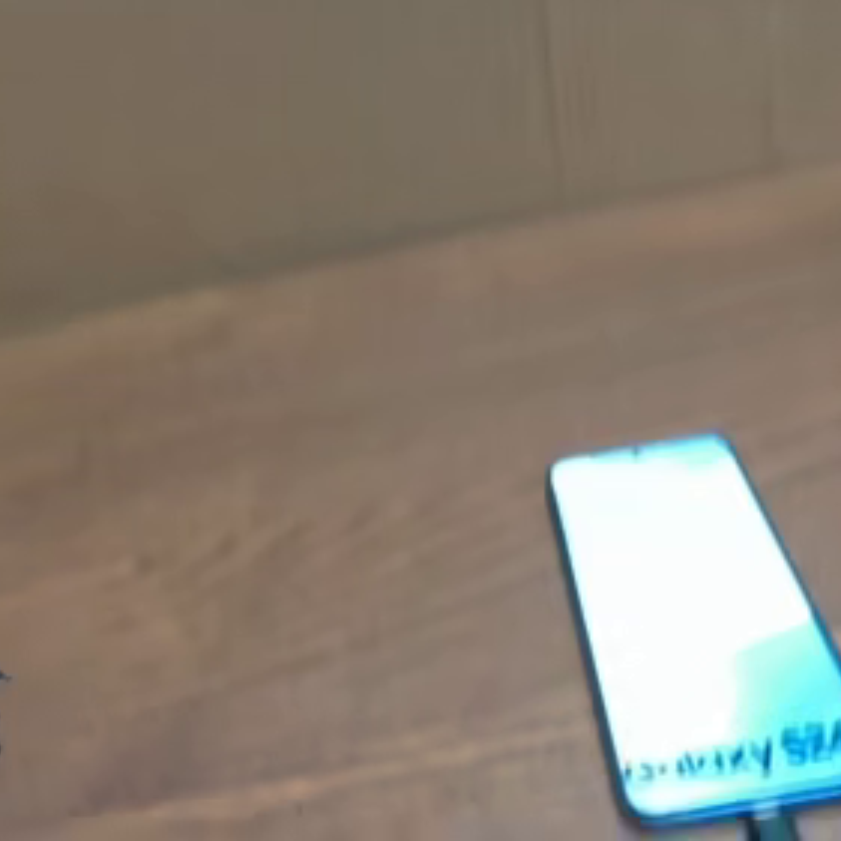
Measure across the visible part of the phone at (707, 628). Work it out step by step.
Actual size: about 7.6 cm
Edges: (588, 656), (812, 604)
Size in pixels = sqrt((812 - 588)^2 + (656 - 604)^2) = 230 px
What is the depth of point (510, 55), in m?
0.607
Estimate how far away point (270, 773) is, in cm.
30.5
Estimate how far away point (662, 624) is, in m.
0.321
